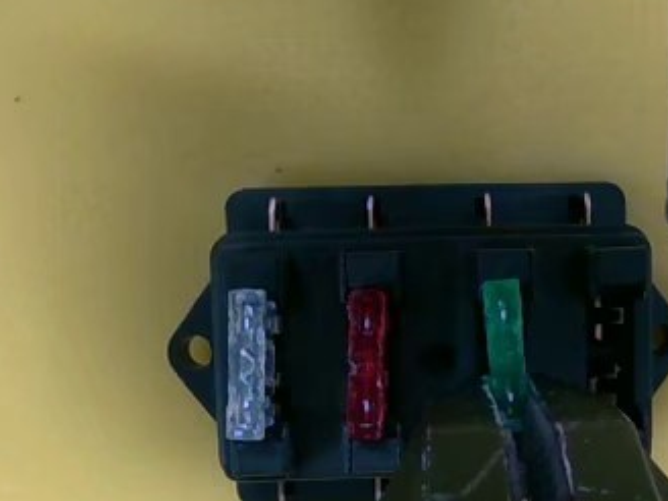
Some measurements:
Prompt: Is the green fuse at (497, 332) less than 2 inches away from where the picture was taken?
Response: No

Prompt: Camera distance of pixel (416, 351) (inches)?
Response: 4 inches

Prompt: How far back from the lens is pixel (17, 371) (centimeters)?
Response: 14 centimeters

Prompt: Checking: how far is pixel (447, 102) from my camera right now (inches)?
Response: 5 inches

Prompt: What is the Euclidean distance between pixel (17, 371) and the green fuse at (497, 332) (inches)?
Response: 3 inches

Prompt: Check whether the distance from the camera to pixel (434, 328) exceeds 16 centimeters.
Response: No

